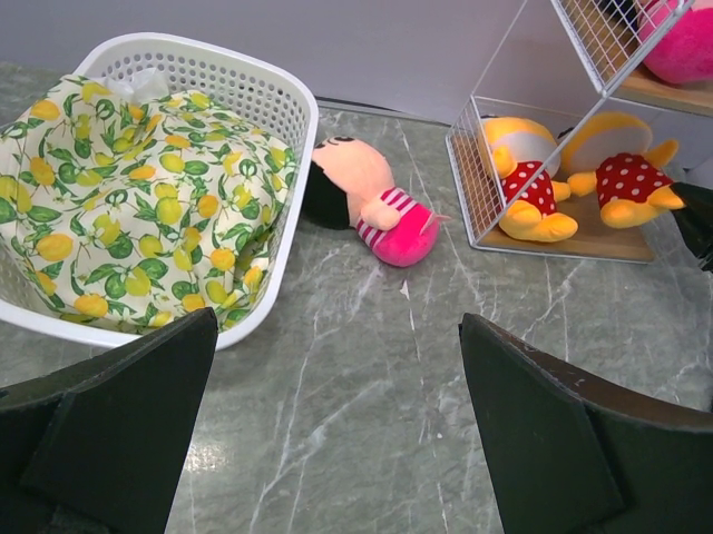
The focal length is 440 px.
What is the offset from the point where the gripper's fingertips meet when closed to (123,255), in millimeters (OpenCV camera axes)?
(-187, -30, 212)

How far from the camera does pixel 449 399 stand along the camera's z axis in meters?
0.452

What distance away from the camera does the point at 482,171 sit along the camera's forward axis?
0.562 metres

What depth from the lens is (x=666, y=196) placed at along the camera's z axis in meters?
0.503

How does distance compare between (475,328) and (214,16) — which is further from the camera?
(214,16)

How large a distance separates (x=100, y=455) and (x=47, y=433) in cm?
1.7

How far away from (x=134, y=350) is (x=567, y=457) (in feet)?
0.308

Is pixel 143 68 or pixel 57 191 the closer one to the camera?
pixel 57 191

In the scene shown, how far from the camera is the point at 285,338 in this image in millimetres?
438

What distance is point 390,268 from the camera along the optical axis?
1.683ft

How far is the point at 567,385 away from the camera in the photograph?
0.084 m

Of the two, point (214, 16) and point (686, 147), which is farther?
point (686, 147)

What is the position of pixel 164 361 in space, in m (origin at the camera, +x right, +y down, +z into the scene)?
(-0.048, 0.023, 0.110)

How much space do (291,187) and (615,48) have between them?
32.3 centimetres

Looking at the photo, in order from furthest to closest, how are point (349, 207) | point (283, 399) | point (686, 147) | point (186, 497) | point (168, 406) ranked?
point (686, 147)
point (349, 207)
point (283, 399)
point (186, 497)
point (168, 406)

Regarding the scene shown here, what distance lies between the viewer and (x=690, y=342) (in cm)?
58.5

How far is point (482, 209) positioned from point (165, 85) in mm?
403

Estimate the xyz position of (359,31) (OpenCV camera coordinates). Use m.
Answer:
(0.005, -0.299, 0.544)

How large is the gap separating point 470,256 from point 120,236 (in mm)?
394

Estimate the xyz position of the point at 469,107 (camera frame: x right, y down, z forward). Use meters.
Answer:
(0.160, -0.227, 0.605)

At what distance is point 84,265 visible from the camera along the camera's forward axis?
341 millimetres

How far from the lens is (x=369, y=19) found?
530 mm

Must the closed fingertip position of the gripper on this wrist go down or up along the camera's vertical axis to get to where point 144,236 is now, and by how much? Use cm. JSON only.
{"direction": "up", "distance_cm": 4.6}

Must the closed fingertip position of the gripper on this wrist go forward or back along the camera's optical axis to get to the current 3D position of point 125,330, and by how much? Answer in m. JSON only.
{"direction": "forward", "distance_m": 0.213}

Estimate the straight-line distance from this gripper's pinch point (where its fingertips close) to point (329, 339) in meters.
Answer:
0.306

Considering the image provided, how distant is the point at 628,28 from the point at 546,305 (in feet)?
1.012

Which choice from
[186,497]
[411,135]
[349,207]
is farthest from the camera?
[411,135]
